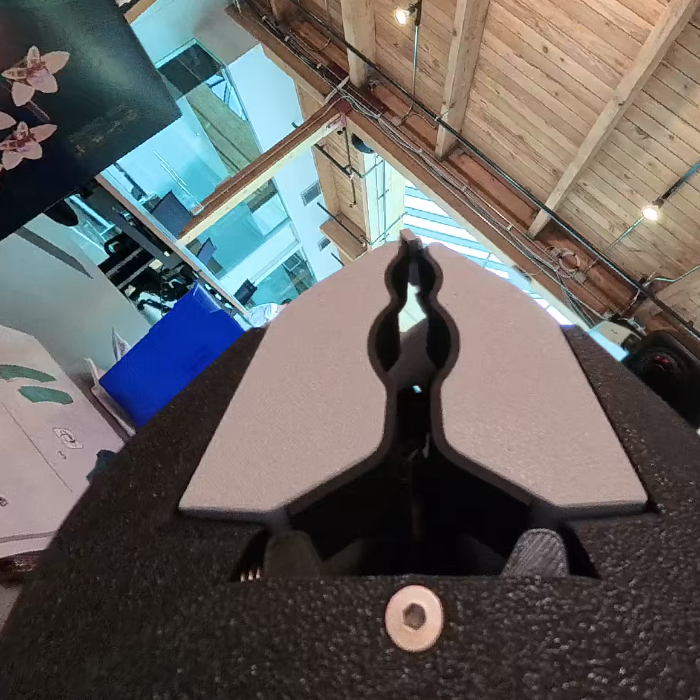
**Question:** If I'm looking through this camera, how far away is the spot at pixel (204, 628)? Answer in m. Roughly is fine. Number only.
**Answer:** 0.06

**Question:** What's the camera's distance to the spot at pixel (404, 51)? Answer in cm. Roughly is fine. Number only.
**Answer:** 417

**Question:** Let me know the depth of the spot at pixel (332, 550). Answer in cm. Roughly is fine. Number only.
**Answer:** 8

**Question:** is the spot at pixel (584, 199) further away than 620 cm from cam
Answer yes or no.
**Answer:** No.

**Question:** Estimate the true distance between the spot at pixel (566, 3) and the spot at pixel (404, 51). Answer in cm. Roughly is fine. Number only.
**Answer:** 194

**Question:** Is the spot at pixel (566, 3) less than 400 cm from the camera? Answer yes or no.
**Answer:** Yes.

